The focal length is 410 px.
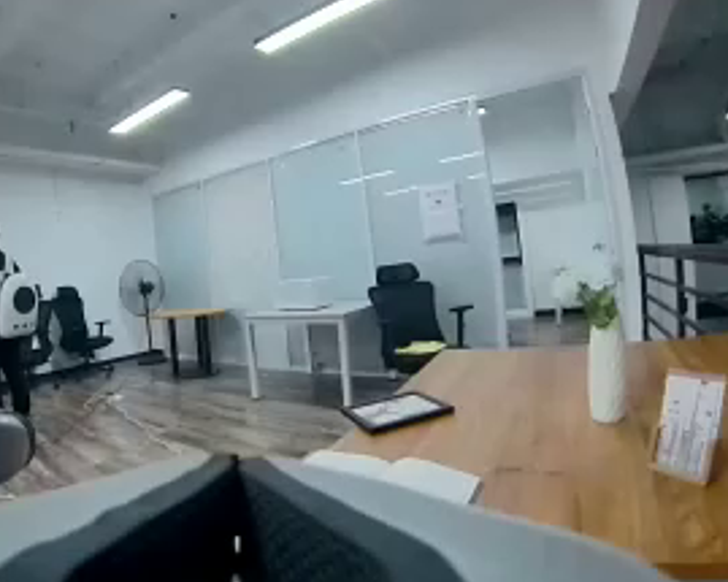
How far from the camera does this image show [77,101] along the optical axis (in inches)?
151.46

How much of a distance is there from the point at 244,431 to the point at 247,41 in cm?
360.5

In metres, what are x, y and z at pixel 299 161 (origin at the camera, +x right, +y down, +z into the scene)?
(-0.642, -1.369, 4.157)

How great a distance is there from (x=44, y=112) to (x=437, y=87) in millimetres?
4250

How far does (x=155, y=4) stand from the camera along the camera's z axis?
9.375 feet

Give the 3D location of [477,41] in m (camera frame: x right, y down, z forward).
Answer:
(1.083, -2.090, 3.290)

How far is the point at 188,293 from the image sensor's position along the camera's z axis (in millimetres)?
4825

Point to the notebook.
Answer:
[401, 475]

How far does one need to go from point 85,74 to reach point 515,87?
14.487 ft

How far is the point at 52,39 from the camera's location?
2.77 metres

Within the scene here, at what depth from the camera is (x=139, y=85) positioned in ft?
12.63

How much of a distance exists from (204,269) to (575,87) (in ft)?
14.11

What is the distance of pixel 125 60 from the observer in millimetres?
3518

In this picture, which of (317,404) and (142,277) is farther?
(142,277)

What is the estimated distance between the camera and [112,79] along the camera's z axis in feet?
12.26

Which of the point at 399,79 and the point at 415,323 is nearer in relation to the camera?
the point at 415,323

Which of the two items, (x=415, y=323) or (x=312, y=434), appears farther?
(x=415, y=323)

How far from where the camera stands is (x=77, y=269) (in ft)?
13.62
